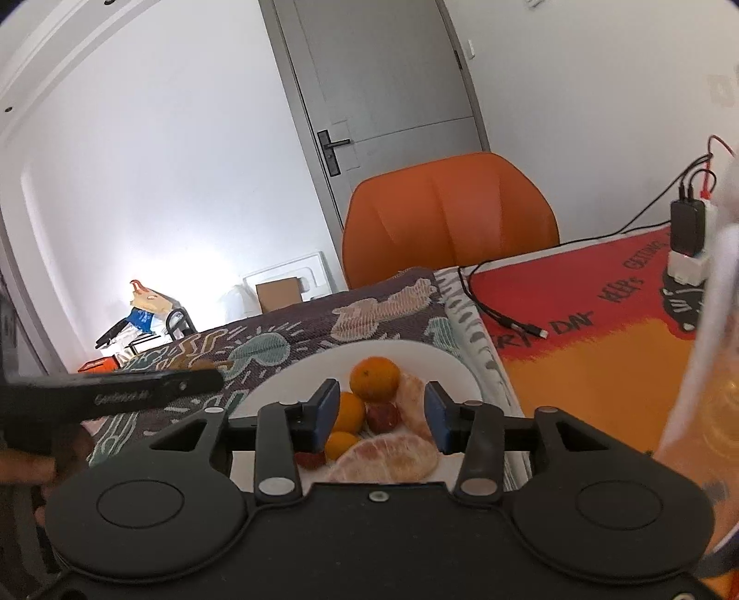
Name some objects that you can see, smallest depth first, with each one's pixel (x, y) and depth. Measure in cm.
- peeled pomelo segment: [392, 458]; 20.8 cm
- orange fruit: [338, 443]; 22.9 cm
- peeled pomelo segment: [409, 397]; 24.4 cm
- dark red fruit: [382, 418]; 24.5 cm
- orange fruit: [351, 415]; 24.7 cm
- orange fruit: [374, 380]; 26.8 cm
- white plate: [301, 379]; 30.6 cm
- orange chair: [473, 208]; 74.2 cm
- gray door: [380, 83]; 141.4 cm
- blue plastic bag: [140, 319]; 164.8 cm
- brown cardboard box: [277, 294]; 177.5 cm

